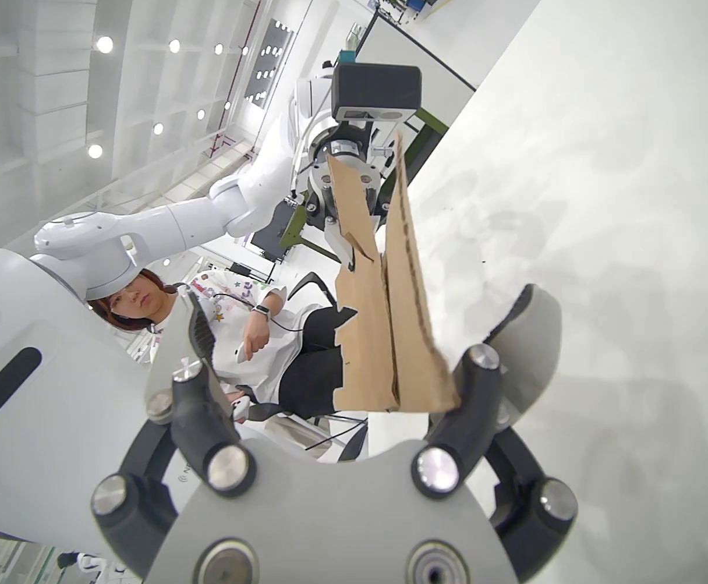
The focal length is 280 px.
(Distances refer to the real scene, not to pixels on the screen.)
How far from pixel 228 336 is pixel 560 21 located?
1009 millimetres

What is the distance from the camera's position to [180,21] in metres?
3.56

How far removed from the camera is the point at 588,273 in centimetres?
20.1

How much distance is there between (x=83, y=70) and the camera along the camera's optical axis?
9.990 feet

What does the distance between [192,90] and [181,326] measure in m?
6.39

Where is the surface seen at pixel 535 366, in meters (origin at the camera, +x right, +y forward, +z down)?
(0.052, 0.078, 0.021)

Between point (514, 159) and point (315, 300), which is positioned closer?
point (514, 159)

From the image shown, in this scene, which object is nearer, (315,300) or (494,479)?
(494,479)

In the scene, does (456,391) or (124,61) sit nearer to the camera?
(456,391)

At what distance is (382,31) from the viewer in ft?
3.59

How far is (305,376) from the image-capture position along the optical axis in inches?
32.80

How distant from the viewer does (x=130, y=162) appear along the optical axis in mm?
4251

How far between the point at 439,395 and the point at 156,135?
6.20 meters

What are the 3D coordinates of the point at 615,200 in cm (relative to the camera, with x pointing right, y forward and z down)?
(20.4, 19.7, -7.1)

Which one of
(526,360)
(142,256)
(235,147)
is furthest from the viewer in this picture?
(235,147)

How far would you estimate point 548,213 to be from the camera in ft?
0.82

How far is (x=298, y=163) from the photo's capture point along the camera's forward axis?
30.6cm

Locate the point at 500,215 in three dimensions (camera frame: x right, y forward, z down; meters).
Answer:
(0.171, 0.311, -0.090)

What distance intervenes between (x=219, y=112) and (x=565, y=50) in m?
6.80

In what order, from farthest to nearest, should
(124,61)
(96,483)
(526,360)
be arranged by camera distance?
(124,61) > (96,483) > (526,360)

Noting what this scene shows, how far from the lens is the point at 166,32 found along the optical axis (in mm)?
3499

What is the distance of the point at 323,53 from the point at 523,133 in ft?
17.93

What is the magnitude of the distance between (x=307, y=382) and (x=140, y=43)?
17.506 feet
